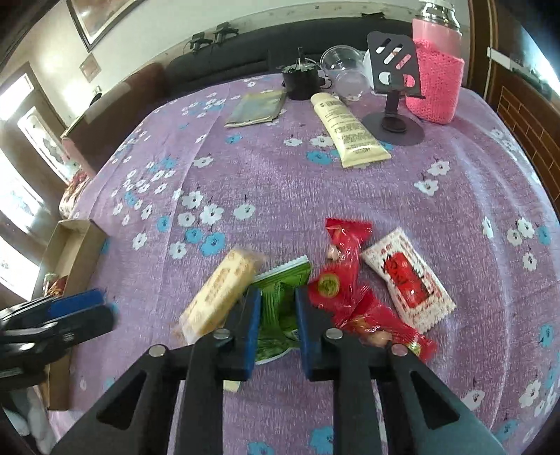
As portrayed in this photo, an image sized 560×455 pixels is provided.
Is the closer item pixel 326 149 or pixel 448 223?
pixel 448 223

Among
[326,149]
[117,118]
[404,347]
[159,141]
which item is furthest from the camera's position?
[117,118]

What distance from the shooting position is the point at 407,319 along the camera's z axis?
11.1 cm

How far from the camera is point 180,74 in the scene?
103.7cm

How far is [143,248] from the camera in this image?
0.678ft

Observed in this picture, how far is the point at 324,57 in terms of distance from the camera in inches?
9.84

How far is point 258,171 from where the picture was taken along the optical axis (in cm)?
21.8

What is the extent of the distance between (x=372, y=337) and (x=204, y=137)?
33.1 cm

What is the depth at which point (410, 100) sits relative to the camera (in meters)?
0.206

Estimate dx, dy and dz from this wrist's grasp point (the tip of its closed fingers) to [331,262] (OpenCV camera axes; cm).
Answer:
(3.4, -2.0, 0.7)

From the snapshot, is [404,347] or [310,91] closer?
[404,347]

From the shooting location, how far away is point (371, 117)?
232 mm

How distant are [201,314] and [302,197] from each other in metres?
0.125

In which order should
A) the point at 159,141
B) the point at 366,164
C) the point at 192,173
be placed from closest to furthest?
the point at 366,164 < the point at 192,173 < the point at 159,141

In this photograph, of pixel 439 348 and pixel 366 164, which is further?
pixel 366 164

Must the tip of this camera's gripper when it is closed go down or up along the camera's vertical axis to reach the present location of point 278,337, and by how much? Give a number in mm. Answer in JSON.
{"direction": "down", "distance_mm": 20}

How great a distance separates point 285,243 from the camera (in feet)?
0.554

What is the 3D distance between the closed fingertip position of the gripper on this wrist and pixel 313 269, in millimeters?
36

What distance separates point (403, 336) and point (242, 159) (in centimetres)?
23.1

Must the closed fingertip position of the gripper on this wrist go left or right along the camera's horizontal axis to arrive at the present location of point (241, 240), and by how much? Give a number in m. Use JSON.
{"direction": "left", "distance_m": 0.031}

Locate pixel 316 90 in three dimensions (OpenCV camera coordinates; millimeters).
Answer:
(61, -233, 282)

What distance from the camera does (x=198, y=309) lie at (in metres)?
0.139

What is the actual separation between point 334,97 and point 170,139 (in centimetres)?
29.2

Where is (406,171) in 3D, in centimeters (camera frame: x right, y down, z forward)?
(12.3, -6.3, 17.3)

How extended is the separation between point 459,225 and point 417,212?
0.040 meters

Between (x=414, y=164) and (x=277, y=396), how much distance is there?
0.232 metres

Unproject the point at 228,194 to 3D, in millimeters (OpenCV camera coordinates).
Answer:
(-50, -43, 211)
